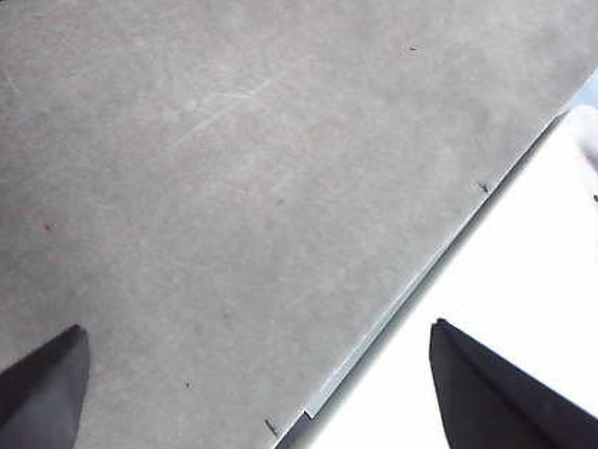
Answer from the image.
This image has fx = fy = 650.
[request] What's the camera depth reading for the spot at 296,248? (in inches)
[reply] 14.0 in
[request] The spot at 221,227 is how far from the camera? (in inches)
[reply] 13.3 in
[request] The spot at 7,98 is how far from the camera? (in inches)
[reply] 12.0 in
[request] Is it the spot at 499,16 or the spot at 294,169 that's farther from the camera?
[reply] the spot at 499,16
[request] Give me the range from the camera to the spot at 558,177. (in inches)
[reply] 18.7 in
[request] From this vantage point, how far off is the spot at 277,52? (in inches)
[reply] 15.5 in
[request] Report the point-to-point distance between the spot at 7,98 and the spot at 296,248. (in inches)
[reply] 6.5 in
